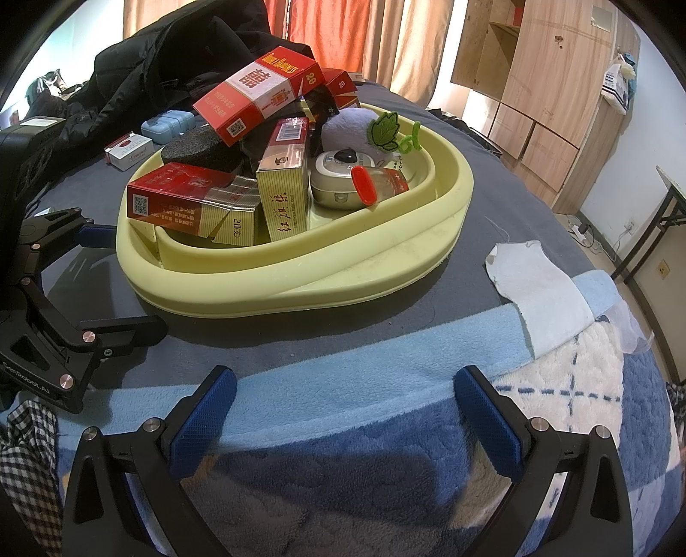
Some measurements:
### What is the range offset of the spot at pixel x=549, y=232 behind the spot at pixel x=242, y=445?
a: 12.4 centimeters
b: 8.8 centimeters
b

### Range to the spot at pixel x=197, y=299?
a: 101.0 centimeters
b: 9.6 centimeters
c: 46.1 centimeters
d: 21.1 centimeters
b

### How far is the spot at pixel x=382, y=507 from me, looking through this camera?
a: 10.4 centimeters
b: 7.1 centimeters
c: 15.3 centimeters
d: 22.3 centimeters
b

### Please tell me the depth of the spot at pixel x=344, y=340 as seen from the camera.
a: 11.7 centimeters
b: 8.1 centimeters
a

### Report the depth value at the spot at pixel x=538, y=348.
a: 7.3 centimeters
b: 15.3 centimeters
c: 10.6 centimeters
d: 22.2 centimeters
c

### So how far away from us is the spot at pixel x=432, y=379 in this picture?
a: 26.9 centimeters
b: 10.0 centimeters
c: 16.4 centimeters
b

